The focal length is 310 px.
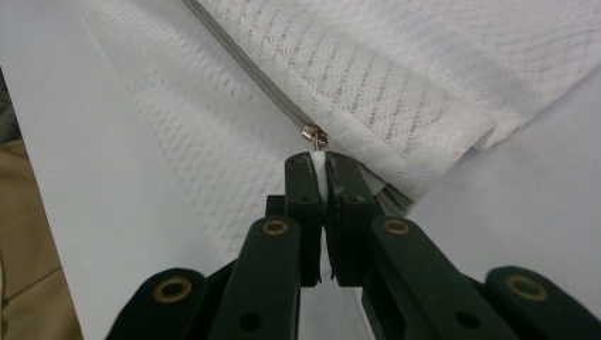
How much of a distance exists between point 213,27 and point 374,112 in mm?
111

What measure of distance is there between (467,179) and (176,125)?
0.142m

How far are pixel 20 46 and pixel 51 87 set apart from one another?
5.7 centimetres

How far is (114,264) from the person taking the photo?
149mm

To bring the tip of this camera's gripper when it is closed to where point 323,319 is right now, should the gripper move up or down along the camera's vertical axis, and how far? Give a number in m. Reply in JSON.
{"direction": "down", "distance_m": 0.052}

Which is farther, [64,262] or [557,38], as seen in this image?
[64,262]

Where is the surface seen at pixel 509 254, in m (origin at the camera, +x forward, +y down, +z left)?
(0.112, 0.031, -0.077)

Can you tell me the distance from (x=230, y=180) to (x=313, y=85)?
6.6 centimetres

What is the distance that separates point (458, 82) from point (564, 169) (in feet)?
0.172

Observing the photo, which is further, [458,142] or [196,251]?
[196,251]

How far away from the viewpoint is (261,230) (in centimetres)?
7.0

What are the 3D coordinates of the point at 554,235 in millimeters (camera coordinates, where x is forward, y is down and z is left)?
(110, 24, -92)

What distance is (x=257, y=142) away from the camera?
0.144m

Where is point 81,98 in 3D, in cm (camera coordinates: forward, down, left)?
(19.1, -4.4, 13.6)

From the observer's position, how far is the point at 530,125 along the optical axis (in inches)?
4.83

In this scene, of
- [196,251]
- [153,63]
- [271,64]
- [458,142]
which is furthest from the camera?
[153,63]

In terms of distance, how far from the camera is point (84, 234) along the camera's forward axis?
0.159 meters

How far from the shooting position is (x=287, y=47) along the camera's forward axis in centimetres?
11.4

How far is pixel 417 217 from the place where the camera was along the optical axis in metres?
0.115

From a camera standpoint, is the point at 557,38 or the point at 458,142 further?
the point at 557,38

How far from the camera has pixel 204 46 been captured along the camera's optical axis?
17.2 cm

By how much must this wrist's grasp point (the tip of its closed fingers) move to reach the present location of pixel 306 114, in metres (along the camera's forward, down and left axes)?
(0.001, -0.027, 0.006)

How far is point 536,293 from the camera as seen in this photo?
0.055 metres

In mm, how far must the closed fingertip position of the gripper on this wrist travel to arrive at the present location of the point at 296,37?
57

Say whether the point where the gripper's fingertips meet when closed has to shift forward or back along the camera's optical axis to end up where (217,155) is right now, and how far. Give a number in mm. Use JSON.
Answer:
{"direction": "forward", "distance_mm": 41}

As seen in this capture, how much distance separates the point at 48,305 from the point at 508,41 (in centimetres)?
26.8

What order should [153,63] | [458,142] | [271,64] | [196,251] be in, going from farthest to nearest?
[153,63] > [196,251] > [271,64] > [458,142]
